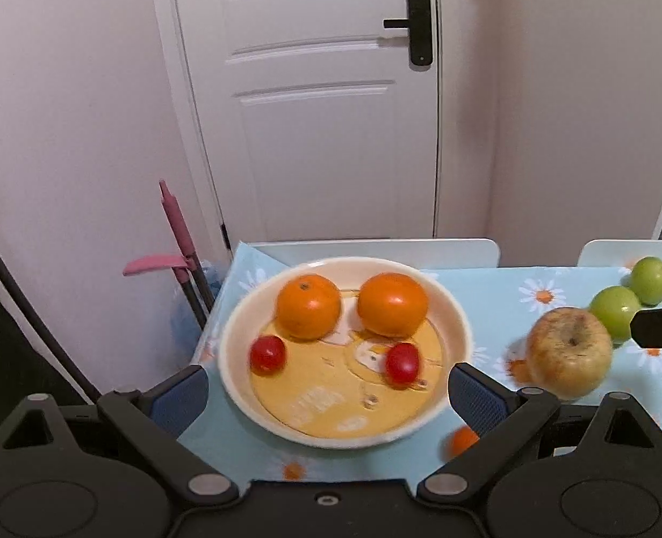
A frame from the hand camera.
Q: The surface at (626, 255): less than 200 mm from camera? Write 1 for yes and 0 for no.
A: 0
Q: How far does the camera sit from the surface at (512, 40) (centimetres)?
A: Somewhere near 88.8 cm.
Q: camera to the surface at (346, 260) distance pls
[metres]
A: 0.388 m or so.
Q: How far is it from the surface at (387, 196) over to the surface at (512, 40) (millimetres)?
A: approx 664 mm
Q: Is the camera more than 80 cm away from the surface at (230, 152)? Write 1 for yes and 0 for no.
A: 1
